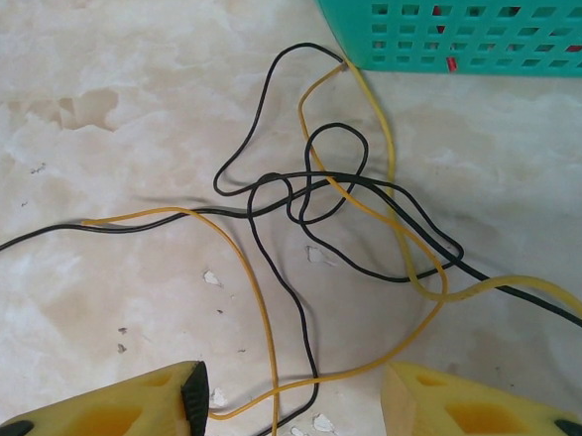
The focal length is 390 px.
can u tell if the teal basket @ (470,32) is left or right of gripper Hmm, right.
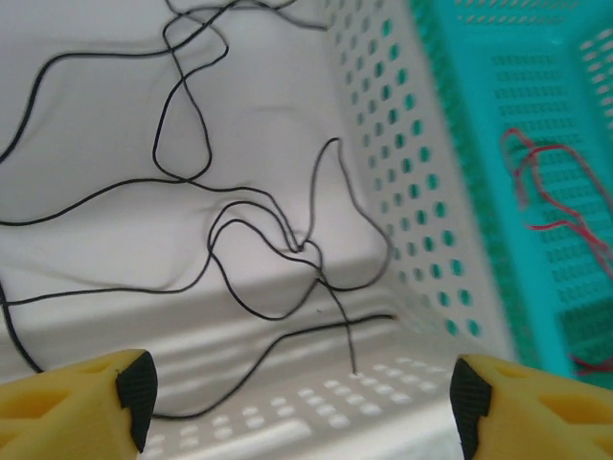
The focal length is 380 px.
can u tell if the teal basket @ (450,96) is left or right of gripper Hmm, right.
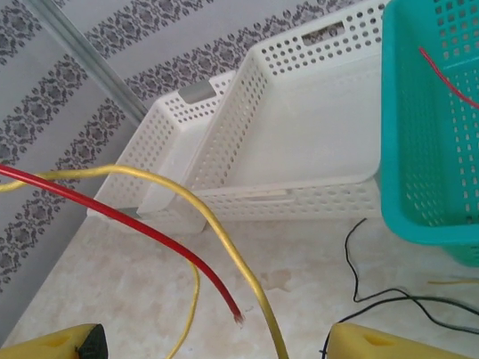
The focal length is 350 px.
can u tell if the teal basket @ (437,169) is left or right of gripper Hmm, right.
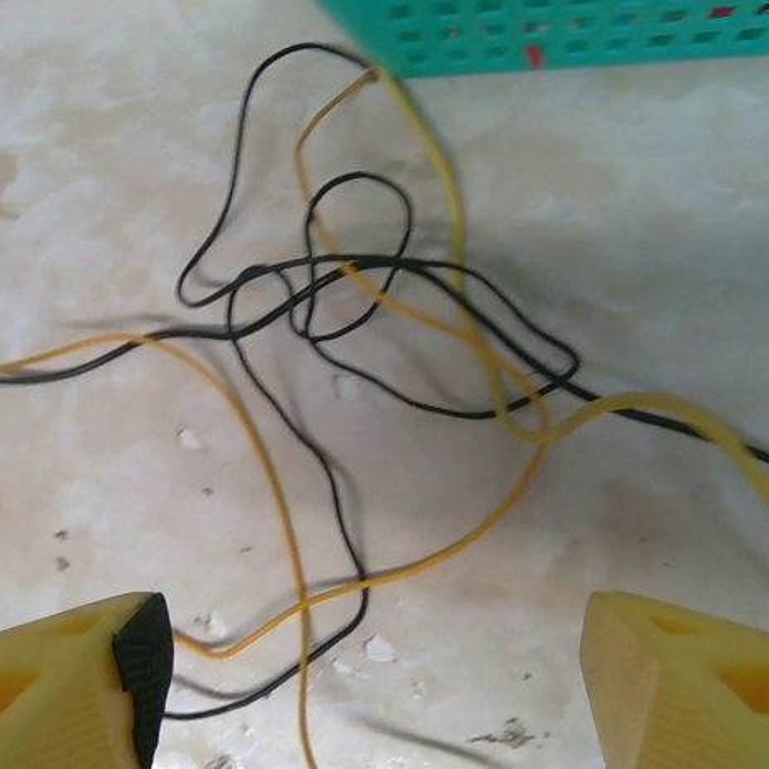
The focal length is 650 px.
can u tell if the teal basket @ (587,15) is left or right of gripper Hmm, right.
